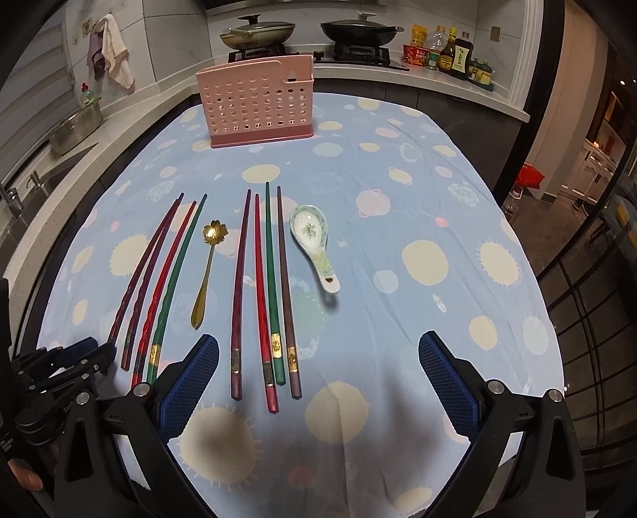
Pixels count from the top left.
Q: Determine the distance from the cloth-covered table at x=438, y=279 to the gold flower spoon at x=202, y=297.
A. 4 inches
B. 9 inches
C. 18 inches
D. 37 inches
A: B.
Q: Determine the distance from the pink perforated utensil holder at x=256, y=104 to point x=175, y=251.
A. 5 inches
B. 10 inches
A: B.
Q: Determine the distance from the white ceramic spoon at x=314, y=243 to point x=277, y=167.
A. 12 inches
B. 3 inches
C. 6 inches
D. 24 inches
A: C.
